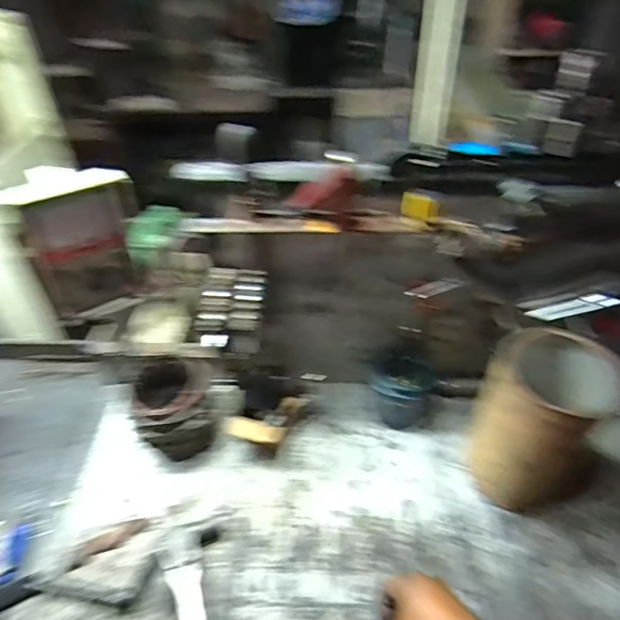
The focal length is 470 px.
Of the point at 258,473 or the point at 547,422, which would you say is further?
the point at 258,473

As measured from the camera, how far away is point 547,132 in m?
0.502

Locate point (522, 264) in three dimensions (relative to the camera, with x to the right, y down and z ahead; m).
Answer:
(0.308, -0.066, 0.679)

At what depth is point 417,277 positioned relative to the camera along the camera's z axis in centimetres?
64.5

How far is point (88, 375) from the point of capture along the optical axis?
34.73 inches

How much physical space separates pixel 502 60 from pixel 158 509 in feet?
7.882

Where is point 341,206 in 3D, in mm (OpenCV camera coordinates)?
(38, -122, 554)

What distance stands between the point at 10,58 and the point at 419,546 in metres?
1.120

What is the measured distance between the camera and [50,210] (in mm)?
515

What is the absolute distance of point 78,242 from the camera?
0.546 meters

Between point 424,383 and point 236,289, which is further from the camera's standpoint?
point 424,383

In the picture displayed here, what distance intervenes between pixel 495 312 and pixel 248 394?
376 millimetres

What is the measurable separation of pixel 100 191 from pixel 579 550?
0.741m

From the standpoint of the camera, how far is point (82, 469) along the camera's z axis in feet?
2.318

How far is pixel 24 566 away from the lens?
62.1 cm

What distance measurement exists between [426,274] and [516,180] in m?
0.161

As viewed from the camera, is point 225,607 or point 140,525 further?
point 140,525

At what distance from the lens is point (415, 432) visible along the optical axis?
0.735m

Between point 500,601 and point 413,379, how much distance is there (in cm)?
32.0

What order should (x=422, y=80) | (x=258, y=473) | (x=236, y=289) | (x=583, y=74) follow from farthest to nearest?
1. (x=258, y=473)
2. (x=236, y=289)
3. (x=422, y=80)
4. (x=583, y=74)

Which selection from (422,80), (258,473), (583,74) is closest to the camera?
(583,74)

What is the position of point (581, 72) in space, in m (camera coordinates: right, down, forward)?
(0.267, -0.234, 0.461)

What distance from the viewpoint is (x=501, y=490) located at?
62.4 cm
